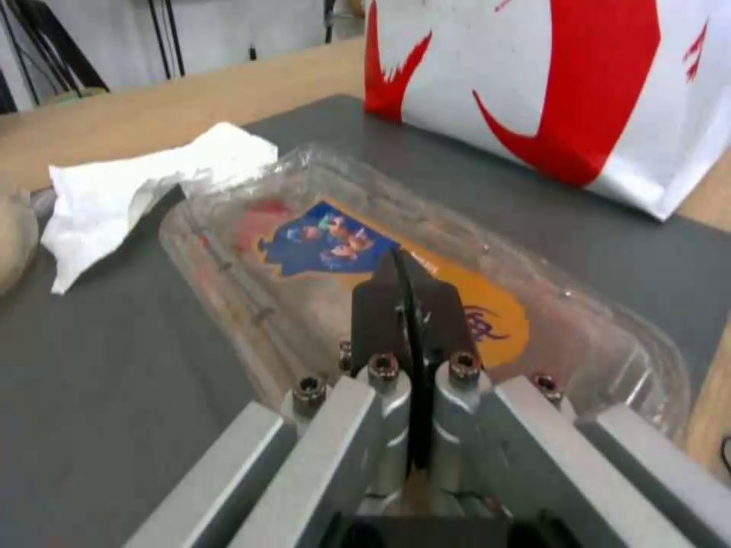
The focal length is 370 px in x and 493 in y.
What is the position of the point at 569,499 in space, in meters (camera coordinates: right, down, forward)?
(0.036, 0.029, 0.064)

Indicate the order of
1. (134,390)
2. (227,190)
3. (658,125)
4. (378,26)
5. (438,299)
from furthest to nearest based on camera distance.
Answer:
(378,26), (227,190), (658,125), (134,390), (438,299)

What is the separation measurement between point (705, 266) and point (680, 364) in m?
0.07

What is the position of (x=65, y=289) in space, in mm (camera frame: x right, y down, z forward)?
(-163, 6, 198)

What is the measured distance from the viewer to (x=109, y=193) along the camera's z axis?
0.26m

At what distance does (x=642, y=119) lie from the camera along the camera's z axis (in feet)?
0.69

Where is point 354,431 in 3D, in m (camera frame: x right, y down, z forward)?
(-0.002, 0.024, 0.074)

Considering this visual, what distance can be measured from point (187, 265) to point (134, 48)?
2.89 m

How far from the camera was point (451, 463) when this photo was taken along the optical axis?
0.10 m

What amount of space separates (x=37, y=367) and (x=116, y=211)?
9.9 cm

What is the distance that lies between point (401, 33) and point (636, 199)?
0.20 m

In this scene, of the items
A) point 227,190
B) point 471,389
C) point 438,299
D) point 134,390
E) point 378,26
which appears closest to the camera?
point 471,389

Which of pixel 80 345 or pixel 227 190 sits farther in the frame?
pixel 227 190

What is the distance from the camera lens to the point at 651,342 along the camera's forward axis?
0.559 feet

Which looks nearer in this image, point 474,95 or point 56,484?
point 56,484

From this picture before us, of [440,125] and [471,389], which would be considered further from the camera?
[440,125]

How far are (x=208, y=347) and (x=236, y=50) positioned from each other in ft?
10.58

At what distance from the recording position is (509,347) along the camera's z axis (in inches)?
6.95

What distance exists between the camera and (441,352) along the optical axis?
0.10m

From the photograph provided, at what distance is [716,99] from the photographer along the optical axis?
209 mm

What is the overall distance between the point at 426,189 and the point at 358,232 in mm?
65

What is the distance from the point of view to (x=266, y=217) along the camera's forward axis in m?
0.26

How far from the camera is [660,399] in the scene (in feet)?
0.50
